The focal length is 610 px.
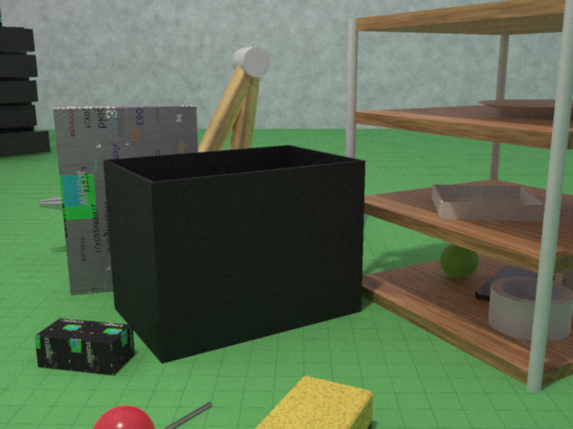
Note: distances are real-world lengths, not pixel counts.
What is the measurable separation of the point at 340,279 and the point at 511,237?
0.779 ft

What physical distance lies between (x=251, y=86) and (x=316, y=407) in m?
0.778

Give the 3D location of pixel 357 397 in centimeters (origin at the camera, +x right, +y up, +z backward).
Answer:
(6.7, -17.4, -57.5)

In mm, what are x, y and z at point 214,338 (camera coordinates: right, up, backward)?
(-90, -155, -754)

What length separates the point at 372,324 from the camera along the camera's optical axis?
2.727 ft

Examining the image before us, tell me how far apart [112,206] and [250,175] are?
219 millimetres

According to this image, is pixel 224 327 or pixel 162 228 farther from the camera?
pixel 224 327

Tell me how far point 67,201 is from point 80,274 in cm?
11.7

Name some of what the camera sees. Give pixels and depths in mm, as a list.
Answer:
- box (85, 346): 694 mm
- tray (487, 209): 788 mm

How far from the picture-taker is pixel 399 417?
24.07 inches

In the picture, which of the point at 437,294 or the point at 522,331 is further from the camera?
the point at 437,294

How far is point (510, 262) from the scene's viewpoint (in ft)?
2.199

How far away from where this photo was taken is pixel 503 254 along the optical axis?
0.677 m

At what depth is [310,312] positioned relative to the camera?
0.825 metres

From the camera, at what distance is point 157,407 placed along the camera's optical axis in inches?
24.80

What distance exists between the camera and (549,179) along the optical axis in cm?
60.6

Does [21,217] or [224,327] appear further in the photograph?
[21,217]

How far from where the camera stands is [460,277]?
95.0 cm
